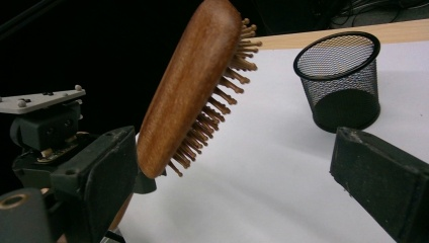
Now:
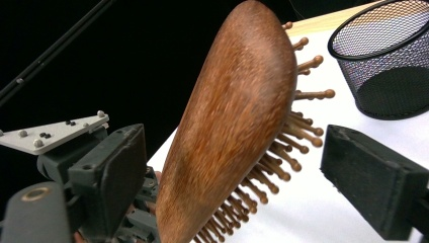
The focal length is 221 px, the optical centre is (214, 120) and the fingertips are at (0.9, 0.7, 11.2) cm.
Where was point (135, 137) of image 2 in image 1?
[124, 139]
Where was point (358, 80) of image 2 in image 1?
[316, 97]
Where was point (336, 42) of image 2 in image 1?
[300, 62]
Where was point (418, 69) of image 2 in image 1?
[363, 92]
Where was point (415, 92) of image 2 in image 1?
[359, 111]
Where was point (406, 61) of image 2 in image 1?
[354, 85]
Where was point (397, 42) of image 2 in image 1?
[349, 68]
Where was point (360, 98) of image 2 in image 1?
[317, 113]
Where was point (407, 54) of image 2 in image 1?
[355, 79]
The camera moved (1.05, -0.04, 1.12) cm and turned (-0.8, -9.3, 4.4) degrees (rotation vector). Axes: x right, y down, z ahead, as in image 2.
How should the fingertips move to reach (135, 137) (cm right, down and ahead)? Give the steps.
In image 1: (124, 139)
Lens distortion: small
With the camera's turn undone = (124, 139) rotated by (0.8, 9.3, -4.4) degrees = (165, 140)
Disparity in x = 165 − 135 = 30 px
Pixels from centre = 165 − 214 = -49 px
Depth = (focal length × move right − pixels from centre × move ahead) ÷ disparity = (221 × 1.05 − (-49) × 1.12) ÷ 30 = (232.05 − (-54.88)) ÷ 30 = 286.93 ÷ 30 = 9.6 cm
Right of the camera = (x − centre x) × depth ÷ focal length = (135 − 214) × 9.6 ÷ 221 = -3.4 cm
Down from the camera = (y − centre y) × depth ÷ focal length = (137 − 120) × 9.6 ÷ 221 = 0.7 cm
Offset = (right, down, depth) − fingertips = (-3.4, 0.7, 9.6) − (0.9, 0.7, 11.2) = (-4.3, 0.0, -1.6) cm
Between the fingers? maybe
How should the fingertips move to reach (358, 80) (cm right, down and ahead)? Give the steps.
In image 1: (316, 97)
Lens distortion: small
With the camera's turn undone = (316, 97) rotated by (0.8, 9.3, -4.4) degrees = (361, 82)
Disparity in x = 361 − 358 = 3 px, too small to triangulate
Estimated depth ≈ 23.3 cm
Right of the camera ≈ 15.4 cm
Down from the camera ≈ -4.3 cm
Offset = (right, down, depth) − fingertips = (15.4, -4.3, 23.3) − (0.9, 0.7, 11.2) = (14.5, -5.0, 12.1) cm
Between the fingers? no
